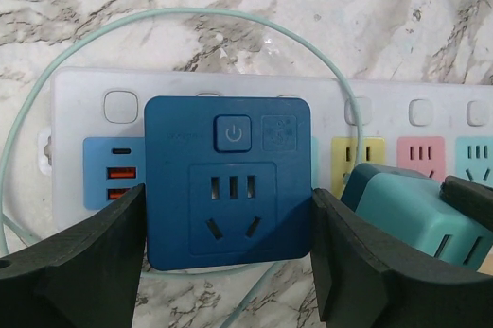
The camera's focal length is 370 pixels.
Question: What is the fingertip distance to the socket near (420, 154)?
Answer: 12.9 cm

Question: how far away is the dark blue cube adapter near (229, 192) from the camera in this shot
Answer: 12.8 cm

